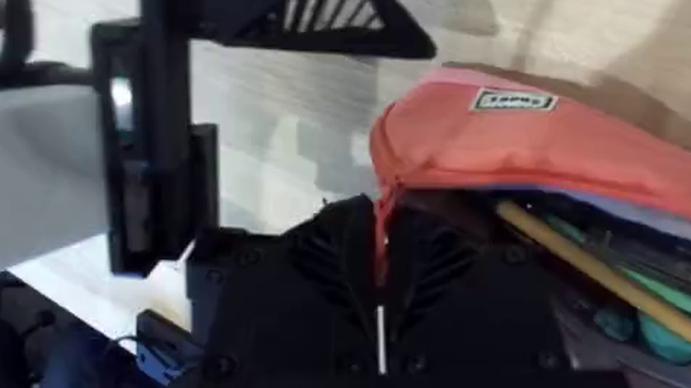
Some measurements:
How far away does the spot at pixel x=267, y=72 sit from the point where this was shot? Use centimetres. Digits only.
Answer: 35.8
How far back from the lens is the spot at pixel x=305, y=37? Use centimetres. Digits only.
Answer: 20.6
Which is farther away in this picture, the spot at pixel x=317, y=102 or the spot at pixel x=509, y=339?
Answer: spot at pixel x=317, y=102
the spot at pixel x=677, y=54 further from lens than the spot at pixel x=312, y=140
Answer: no
